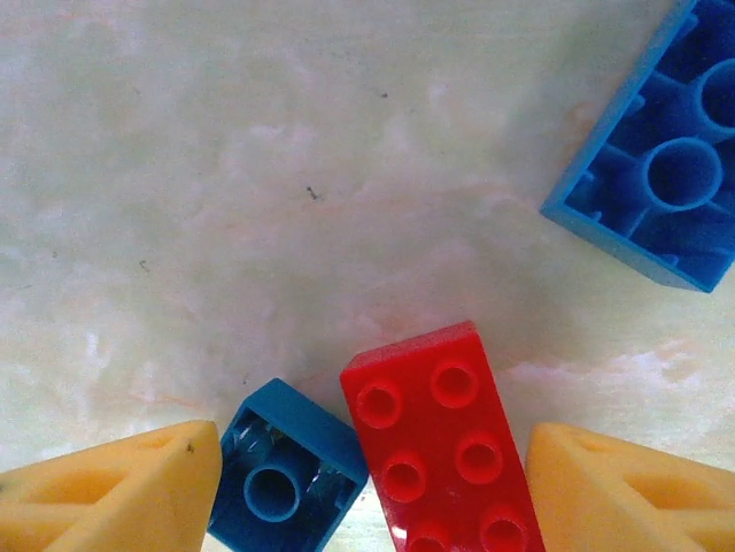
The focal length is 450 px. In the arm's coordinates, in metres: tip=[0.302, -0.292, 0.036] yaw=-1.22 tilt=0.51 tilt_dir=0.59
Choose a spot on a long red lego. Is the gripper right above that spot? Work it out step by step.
Long red lego: pixel (427, 413)
Going straight down, the gripper lands at: (372, 416)
Offset right in the picture ≈ 0.011 m
Offset up in the picture ≈ 0.001 m
Picture right, in the arm's axes = (cos(yaw), sin(yaw)) = (cos(-1.22), sin(-1.22)) = (0.344, -0.939)
Picture up, in the arm's axes = (-sin(yaw), cos(yaw)) = (0.939, 0.344)
Move = offset right * picture right + offset up * picture up = 0.011 * (0.344, -0.939) + 0.001 * (0.939, 0.344) = (0.005, -0.010) m
Target = tip + move = (0.302, -0.292) + (0.005, -0.010) = (0.307, -0.302) m
Length of the move = sqrt(0.005^2 + (-0.010)^2) = 0.011 m
Lined up (within 0.02 m)? 0.011 < 0.02, so yes
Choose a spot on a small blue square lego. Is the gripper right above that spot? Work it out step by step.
Small blue square lego: pixel (294, 470)
Going straight down, the gripper lands at: (372, 416)
Offset right in the picture ≈ -0.018 m
Offset up in the picture ≈ -0.014 m
Picture right, in the arm's axes = (cos(yaw), sin(yaw)) = (cos(-1.22), sin(-1.22)) = (0.344, -0.939)
Picture up, in the arm's axes = (-sin(yaw), cos(yaw)) = (0.939, 0.344)
Move = offset right * picture right + offset up * picture up = -0.018 * (0.344, -0.939) + (-0.014) * (0.939, 0.344) = (-0.019, 0.012) m
Target = tip + move = (0.302, -0.292) + (-0.019, 0.012) = (0.283, -0.280) m
Length of the move = sqrt((-0.019)^2 + 0.012^2) = 0.022 m
Lined up (within 0.02 m)? 0.022 >= 0.02, so no
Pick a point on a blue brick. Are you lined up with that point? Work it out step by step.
Blue brick: pixel (647, 190)
Going straight down, the gripper lands at: (372, 416)
Offset right in the picture ≈ 0.051 m
Offset up in the picture ≈ 0.046 m
Picture right, in the arm's axes = (cos(yaw), sin(yaw)) = (cos(-1.22), sin(-1.22)) = (0.344, -0.939)
Picture up, in the arm's axes = (-sin(yaw), cos(yaw)) = (0.939, 0.344)
Move = offset right * picture right + offset up * picture up = 0.051 * (0.344, -0.939) + 0.046 * (0.939, 0.344) = (0.061, -0.032) m
Target = tip + move = (0.302, -0.292) + (0.061, -0.032) = (0.363, -0.324) m
Length of the move = sqrt(0.061^2 + (-0.032)^2) = 0.069 m
Lined up (within 0.02 m)? 0.069 >= 0.02, so no
